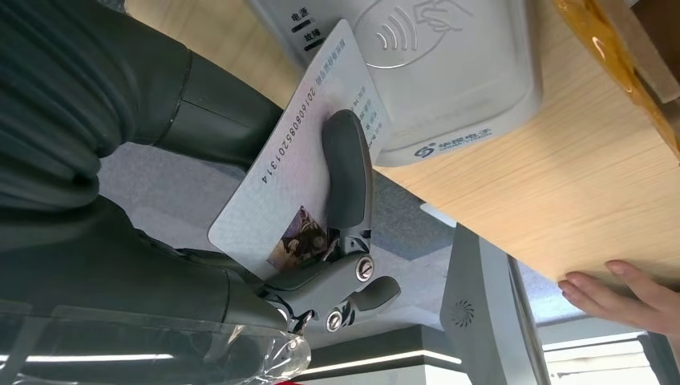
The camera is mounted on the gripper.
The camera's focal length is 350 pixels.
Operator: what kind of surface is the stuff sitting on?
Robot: a light wood-look tabletop
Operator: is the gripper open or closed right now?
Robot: it's closed, gripping a card.
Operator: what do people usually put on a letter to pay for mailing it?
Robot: a postage stamp
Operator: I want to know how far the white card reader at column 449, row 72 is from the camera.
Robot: 13.0 centimeters.
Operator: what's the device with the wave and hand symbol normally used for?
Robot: it's used for reading cards that are held or tapped against it.
